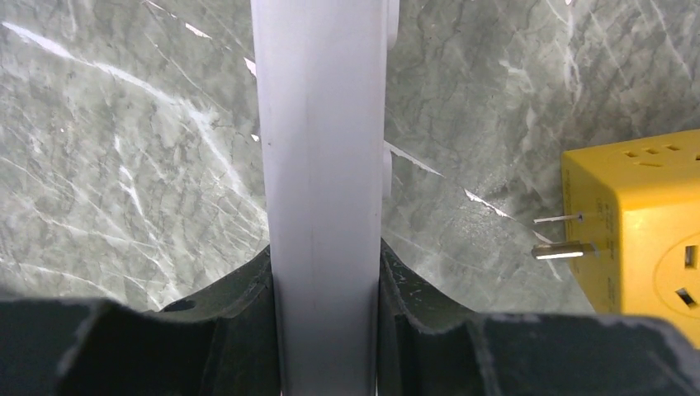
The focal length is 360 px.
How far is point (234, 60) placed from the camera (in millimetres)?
156

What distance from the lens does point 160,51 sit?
0.158m

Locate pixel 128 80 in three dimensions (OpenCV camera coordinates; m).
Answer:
(-0.102, -0.056, 0.164)

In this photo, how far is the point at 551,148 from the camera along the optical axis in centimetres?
15.6

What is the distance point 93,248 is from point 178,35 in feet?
0.416

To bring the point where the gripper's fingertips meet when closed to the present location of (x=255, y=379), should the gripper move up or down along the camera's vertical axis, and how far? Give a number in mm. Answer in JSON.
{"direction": "down", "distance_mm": 19}

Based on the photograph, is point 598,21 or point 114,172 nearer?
point 598,21

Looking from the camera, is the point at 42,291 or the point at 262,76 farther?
the point at 42,291

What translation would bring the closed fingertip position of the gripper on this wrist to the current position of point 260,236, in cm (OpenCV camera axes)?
(-4.0, 0.1, 3.5)

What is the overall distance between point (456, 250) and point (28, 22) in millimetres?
224

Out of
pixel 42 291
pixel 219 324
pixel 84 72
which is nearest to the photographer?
pixel 219 324

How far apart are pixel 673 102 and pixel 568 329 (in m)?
0.168

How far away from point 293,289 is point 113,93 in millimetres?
141

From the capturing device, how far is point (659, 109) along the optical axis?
14.7 cm

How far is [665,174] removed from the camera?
107 mm

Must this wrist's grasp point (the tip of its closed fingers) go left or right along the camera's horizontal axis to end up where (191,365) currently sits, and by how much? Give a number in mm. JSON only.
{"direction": "left", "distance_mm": 16}

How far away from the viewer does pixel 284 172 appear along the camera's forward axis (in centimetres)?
8.5

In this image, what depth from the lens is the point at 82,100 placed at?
0.169 metres

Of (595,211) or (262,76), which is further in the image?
(595,211)

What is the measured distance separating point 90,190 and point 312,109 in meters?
0.165

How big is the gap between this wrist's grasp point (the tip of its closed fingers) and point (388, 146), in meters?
0.050

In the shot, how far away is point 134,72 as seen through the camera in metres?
0.162

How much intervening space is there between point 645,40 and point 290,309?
0.168 metres

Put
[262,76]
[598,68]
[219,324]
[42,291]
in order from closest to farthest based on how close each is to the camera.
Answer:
1. [219,324]
2. [262,76]
3. [598,68]
4. [42,291]

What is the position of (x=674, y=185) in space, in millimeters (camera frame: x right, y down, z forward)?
(93, -4, 101)

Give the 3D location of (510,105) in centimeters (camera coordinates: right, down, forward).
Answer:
(6.9, -4.1, 15.2)

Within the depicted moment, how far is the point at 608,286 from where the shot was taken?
0.395 feet
